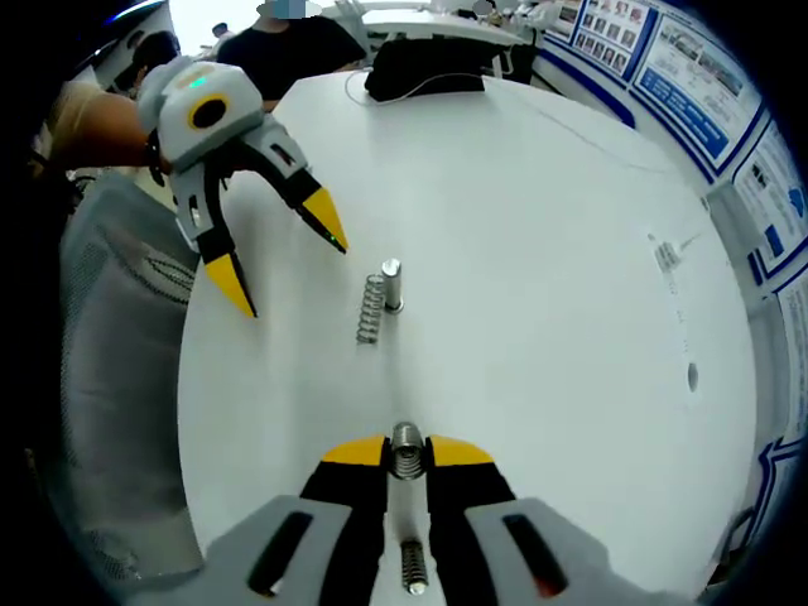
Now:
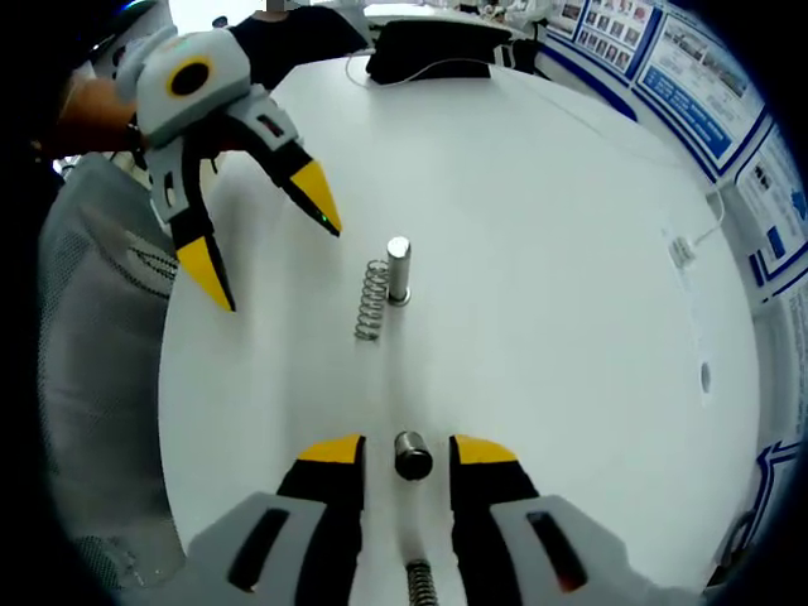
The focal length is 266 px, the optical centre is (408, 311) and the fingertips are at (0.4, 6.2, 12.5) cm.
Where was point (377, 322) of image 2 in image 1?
[375, 328]
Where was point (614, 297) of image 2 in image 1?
[595, 304]
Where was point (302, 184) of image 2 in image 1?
[312, 209]
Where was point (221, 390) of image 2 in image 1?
[240, 390]
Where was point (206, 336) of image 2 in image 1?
[227, 341]
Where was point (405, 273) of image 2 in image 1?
[398, 288]
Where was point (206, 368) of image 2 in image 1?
[227, 370]
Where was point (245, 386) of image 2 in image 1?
[262, 387]
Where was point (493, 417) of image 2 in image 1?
[476, 418]
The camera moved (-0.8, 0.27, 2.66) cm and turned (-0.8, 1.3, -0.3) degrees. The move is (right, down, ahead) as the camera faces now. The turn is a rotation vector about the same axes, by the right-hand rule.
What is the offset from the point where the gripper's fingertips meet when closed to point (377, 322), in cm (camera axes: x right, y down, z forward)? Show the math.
In image 1: (375, 328)
Lens distortion: small
Corrected for the turn = (375, 328) rotated by (0.8, -1.3, 0.3) degrees = (369, 324)
Shift in x = 369 − 377 = -8 px, too small to triangulate
Estimated depth ≈ 17.1 cm
Right of the camera = (x − centre x) × depth / focal length = (377 − 408) × 17.1 / 266 = -2.0 cm
Down from the camera = (y − centre y) × depth / focal length = (322 − 311) × 17.1 / 266 = 0.7 cm
From the fingertips = (right, down, depth) − fingertips = (-2.0, 0.7, 17.1) − (0.4, 6.2, 12.5) = (-2.4, -5.5, 4.6) cm
Between the fingers? no
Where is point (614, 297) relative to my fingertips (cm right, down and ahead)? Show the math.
In image 1: (595, 304)
Lens distortion: too large to triangulate
Estimated depth ≈ 19.1 cm
Right of the camera ≈ 18.8 cm
Down from the camera ≈ -1.3 cm
From the fingertips = (right, down, depth) − fingertips = (18.8, -1.3, 19.1) − (0.4, 6.2, 12.5) = (18.4, -7.5, 6.6) cm
Between the fingers? no
